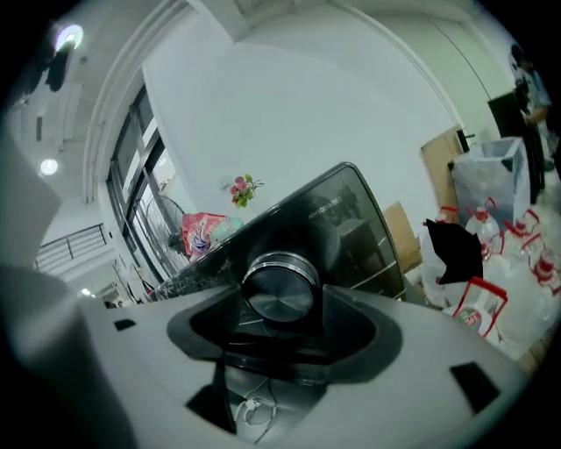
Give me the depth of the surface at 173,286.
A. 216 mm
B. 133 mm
B.

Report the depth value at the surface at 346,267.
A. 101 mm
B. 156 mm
A.

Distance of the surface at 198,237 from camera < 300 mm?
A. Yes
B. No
B.

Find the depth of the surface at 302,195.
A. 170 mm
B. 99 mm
B.

